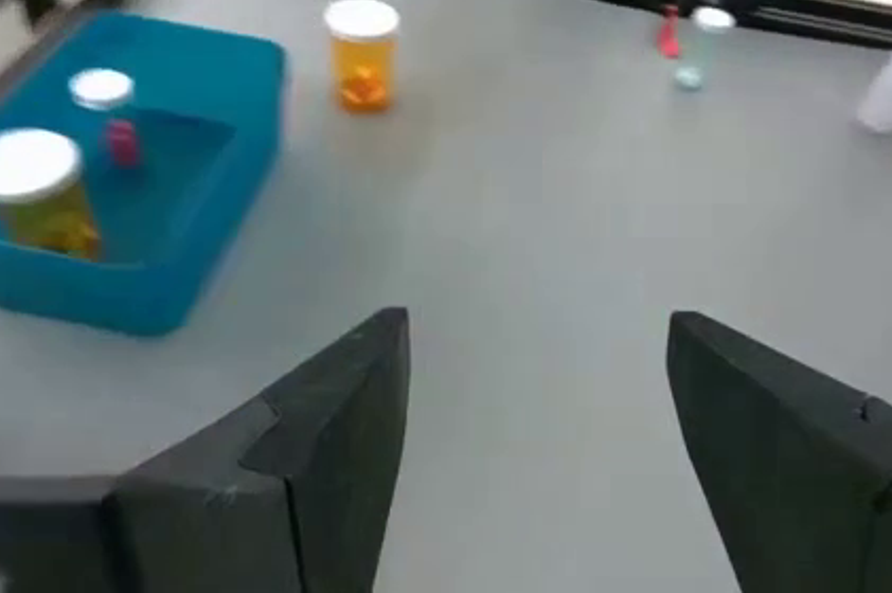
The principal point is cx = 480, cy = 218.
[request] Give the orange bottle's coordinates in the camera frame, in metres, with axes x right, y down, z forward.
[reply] (-0.077, -0.111, 0.452)
